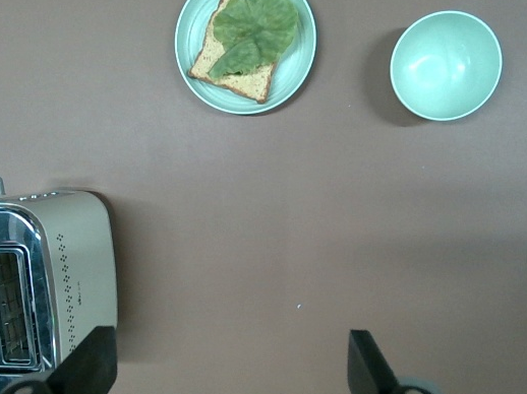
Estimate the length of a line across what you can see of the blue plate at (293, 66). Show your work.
True span ≈ 19.8 cm
Edges: (175, 40), (315, 40)
Span in pixels = 315 - 175 = 140 px
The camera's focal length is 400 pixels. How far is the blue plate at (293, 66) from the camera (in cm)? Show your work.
Distance from the camera = focal length * true span / span in pixels = 400 * 19.8 / 140 = 56.6 cm
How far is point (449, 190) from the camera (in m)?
0.56
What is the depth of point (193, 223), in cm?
61.1
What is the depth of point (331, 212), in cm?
58.6
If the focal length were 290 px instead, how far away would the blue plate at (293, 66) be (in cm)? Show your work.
Distance from the camera = focal length * true span / span in pixels = 290 * 19.8 / 140 = 41.0 cm
